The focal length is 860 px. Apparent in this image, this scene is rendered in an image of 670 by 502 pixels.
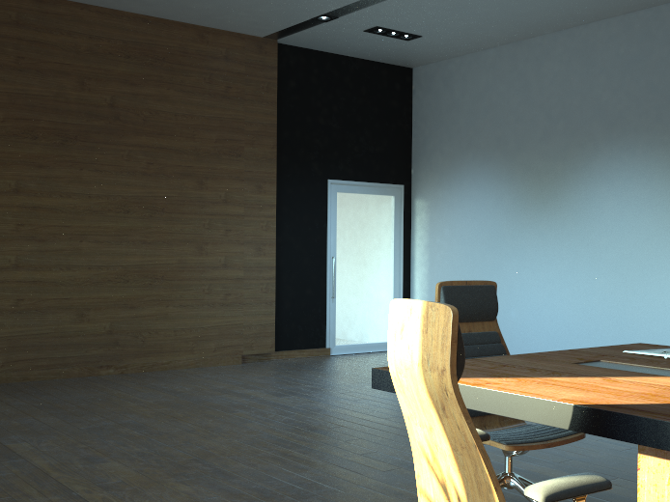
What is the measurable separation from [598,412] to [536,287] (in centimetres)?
715

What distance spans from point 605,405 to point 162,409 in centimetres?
491

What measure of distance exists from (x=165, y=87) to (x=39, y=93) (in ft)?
4.30

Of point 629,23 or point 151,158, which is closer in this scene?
point 629,23

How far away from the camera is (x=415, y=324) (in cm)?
235

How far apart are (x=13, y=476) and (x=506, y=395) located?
3.20 m

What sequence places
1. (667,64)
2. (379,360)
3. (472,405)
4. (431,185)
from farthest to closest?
(431,185) → (379,360) → (667,64) → (472,405)

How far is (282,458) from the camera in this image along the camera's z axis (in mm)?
5231

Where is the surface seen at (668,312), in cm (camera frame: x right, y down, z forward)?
(322, 59, 810)

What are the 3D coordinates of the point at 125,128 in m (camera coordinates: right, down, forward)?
(-2.14, -1.25, 8.94)

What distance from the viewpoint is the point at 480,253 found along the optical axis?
10210 mm

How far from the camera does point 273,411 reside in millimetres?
6771

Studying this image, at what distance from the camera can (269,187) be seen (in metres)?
9.91

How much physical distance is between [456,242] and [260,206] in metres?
2.50

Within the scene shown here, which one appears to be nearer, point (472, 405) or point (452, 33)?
point (472, 405)

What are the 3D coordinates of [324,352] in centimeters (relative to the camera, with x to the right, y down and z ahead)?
(-12, 124, 1044)

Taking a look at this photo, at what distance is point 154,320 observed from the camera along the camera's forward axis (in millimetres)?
9113

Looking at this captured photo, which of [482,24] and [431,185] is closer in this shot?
[482,24]

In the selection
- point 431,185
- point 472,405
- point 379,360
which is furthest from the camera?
point 431,185

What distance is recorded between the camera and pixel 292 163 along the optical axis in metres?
10.2

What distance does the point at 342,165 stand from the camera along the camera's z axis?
34.9 ft

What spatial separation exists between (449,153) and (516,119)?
3.85 feet

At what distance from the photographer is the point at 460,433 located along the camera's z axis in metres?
2.21
